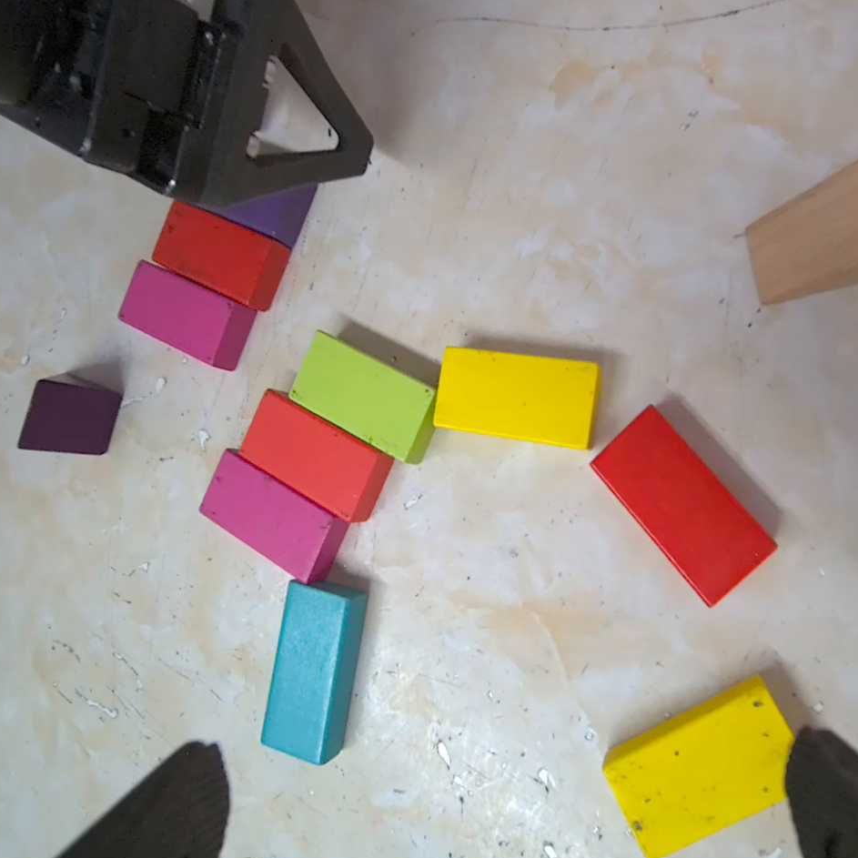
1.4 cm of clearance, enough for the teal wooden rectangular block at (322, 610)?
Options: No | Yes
No
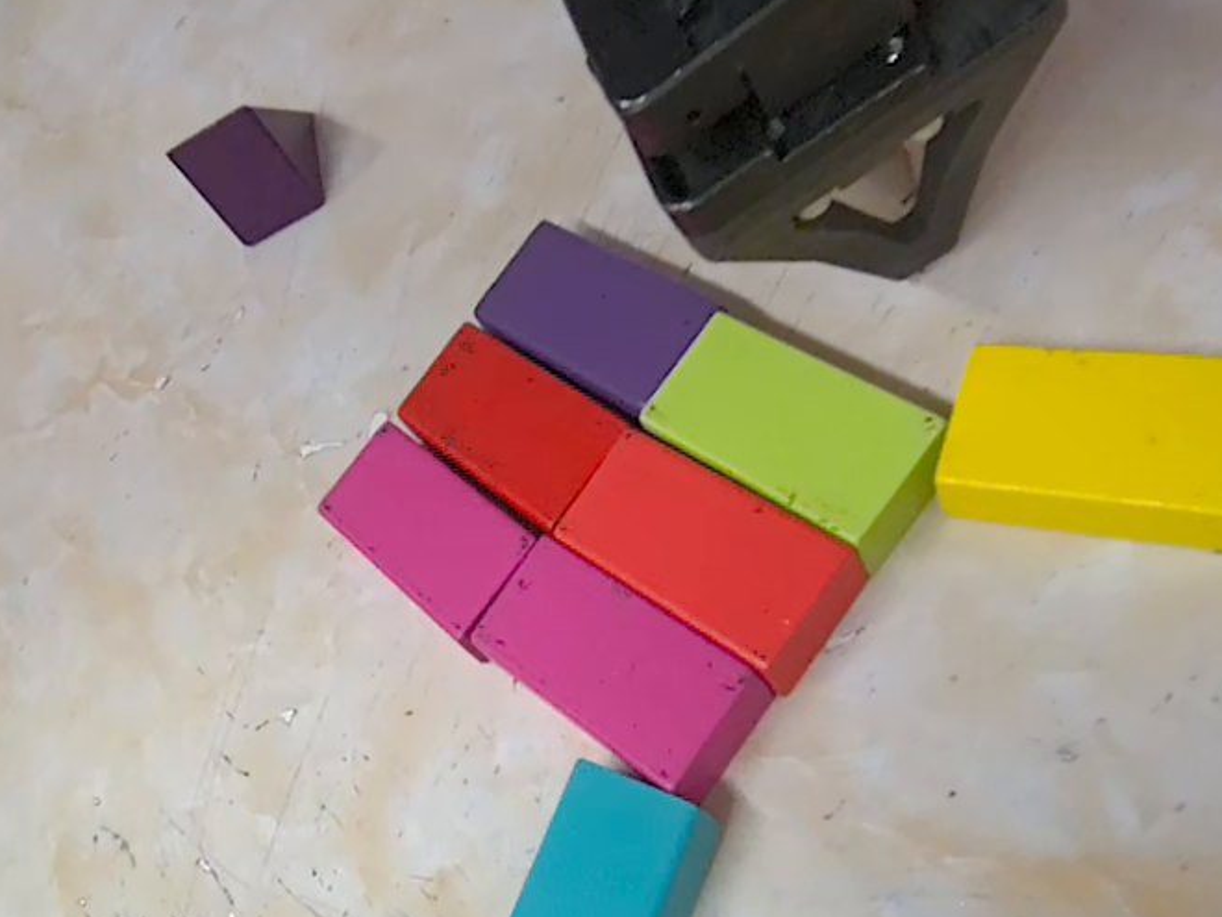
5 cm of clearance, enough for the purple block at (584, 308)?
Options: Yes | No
Yes
